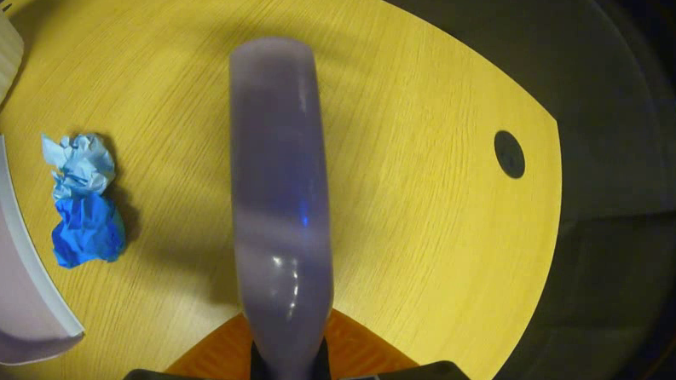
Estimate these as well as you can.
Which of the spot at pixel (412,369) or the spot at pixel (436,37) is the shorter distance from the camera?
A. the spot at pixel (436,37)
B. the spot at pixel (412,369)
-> B.
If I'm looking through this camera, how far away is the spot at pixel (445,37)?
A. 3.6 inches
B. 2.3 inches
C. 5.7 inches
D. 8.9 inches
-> D.
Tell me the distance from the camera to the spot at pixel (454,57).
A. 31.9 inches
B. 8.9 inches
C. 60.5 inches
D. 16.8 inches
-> B.
